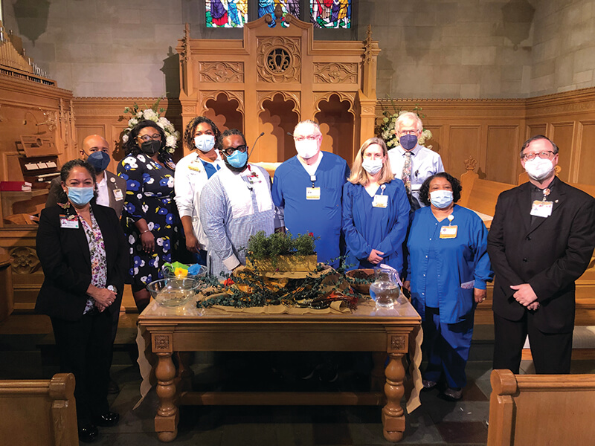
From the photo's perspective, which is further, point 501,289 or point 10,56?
point 10,56

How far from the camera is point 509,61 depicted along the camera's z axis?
23.3ft

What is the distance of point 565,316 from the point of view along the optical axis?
245cm

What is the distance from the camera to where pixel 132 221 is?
323cm

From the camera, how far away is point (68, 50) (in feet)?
22.7

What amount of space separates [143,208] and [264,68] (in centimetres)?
356

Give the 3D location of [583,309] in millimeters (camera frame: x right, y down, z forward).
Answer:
(2365, 717, 3918)

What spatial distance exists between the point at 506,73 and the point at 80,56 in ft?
20.8

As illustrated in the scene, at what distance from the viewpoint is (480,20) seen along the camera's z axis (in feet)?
23.0

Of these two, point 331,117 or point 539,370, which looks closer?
point 539,370

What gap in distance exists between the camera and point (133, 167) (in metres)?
3.20

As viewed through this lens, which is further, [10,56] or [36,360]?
[10,56]

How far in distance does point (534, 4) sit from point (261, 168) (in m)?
5.98

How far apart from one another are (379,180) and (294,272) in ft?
3.26

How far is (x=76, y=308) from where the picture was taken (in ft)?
8.00

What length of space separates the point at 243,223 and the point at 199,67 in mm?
3823

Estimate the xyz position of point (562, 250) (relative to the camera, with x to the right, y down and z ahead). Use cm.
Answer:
(136, 14, 243)

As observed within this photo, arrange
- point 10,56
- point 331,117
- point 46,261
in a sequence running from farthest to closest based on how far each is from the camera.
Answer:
point 331,117 > point 10,56 > point 46,261

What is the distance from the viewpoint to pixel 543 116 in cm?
669

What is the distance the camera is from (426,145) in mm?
7250

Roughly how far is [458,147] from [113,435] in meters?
6.32

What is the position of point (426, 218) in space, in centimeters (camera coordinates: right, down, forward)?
(79, -3, 289)

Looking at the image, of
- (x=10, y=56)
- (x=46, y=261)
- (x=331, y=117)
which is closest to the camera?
(x=46, y=261)
